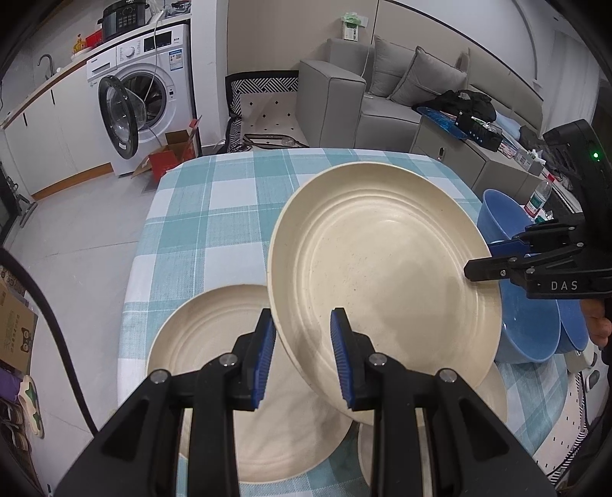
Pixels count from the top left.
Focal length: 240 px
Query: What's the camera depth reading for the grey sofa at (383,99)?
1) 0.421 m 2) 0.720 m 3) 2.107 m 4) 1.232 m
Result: 4
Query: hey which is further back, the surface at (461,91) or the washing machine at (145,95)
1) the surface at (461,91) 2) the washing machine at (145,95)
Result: 1
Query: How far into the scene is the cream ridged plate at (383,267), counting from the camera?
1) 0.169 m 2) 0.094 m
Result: 1
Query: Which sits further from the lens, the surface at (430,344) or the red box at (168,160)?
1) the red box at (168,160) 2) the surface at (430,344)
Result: 1
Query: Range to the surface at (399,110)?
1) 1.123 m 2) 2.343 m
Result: 1
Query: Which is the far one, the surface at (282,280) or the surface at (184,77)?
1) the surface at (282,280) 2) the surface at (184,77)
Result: 2
